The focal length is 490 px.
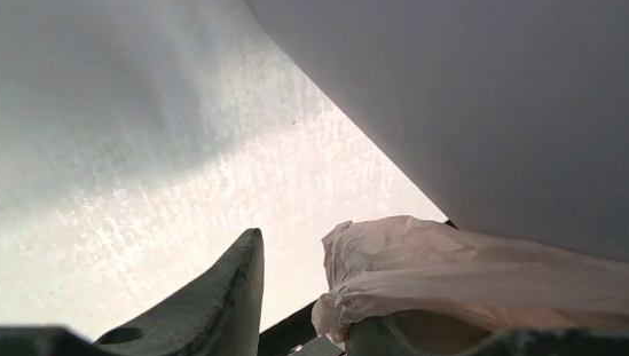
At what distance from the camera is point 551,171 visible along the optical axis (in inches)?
3.14

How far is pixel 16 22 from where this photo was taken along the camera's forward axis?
0.105 m

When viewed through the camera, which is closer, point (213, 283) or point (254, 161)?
point (213, 283)

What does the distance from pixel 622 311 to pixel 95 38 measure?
120 mm

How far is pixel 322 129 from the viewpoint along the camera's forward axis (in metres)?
0.181

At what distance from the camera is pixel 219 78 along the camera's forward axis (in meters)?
0.143

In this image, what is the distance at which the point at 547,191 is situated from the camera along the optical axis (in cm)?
8.3

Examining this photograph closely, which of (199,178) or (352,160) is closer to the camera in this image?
(199,178)

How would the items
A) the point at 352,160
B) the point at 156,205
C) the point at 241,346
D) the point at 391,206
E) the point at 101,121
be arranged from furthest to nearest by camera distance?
the point at 391,206, the point at 352,160, the point at 156,205, the point at 101,121, the point at 241,346

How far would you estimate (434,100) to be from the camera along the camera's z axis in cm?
9.1

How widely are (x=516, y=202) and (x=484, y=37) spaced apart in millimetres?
32

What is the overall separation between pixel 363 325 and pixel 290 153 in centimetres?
9.6

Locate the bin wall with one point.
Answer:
[563, 77]

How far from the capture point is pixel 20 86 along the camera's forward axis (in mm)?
113

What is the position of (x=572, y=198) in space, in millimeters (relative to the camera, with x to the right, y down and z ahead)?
(42, 3, 80)

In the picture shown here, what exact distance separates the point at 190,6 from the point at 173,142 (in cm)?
4.1

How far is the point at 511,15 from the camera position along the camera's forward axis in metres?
0.070

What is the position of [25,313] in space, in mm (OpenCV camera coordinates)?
(-91, 43, 152)
